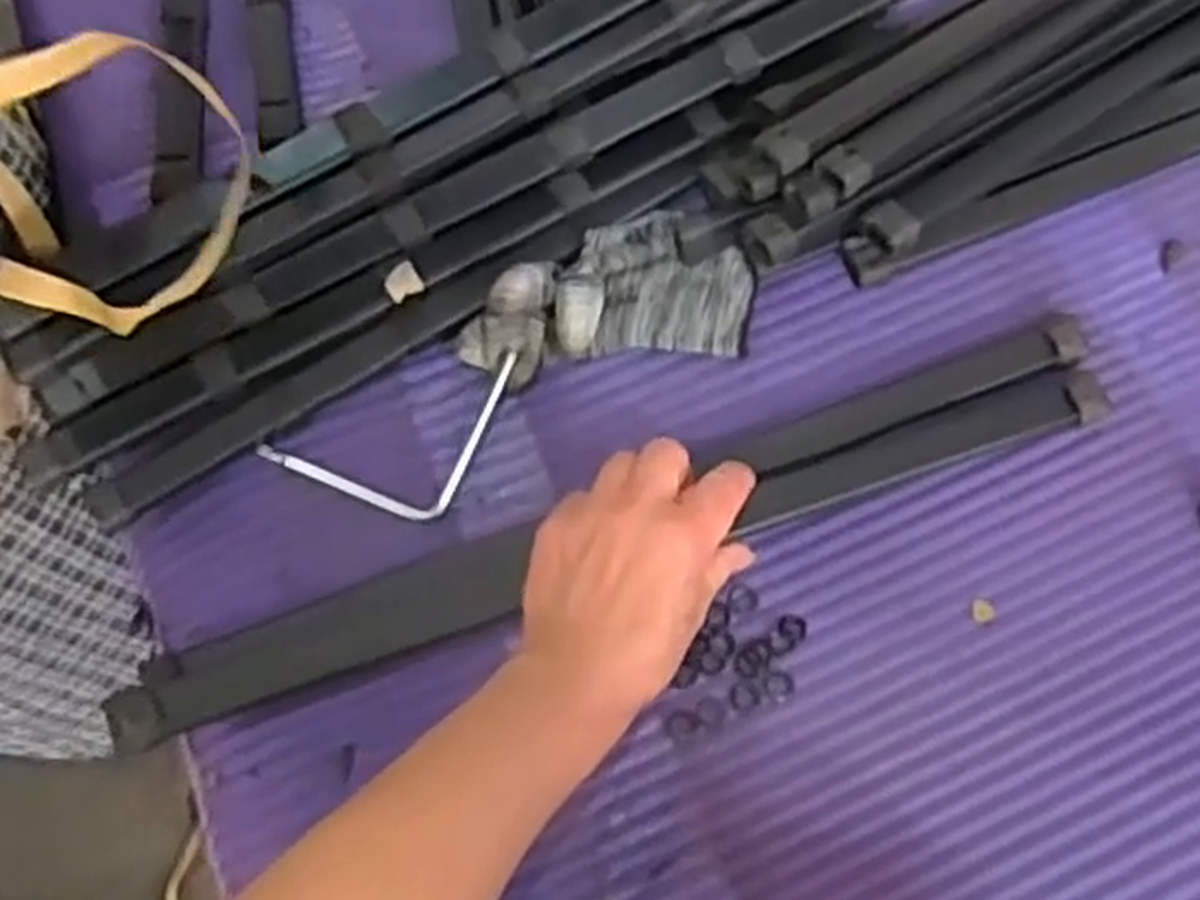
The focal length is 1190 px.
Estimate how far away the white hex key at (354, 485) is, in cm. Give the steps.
Opposite edges: (258, 456), (520, 353)
True size ≈ 12.8 cm
Size in the image = √((520 − 258)² + (456 − 353)²) = 282 px
Distance from the camera = focal length × true size ÷ size in the image = 1190 × 12.8 ÷ 282 = 54.0 cm
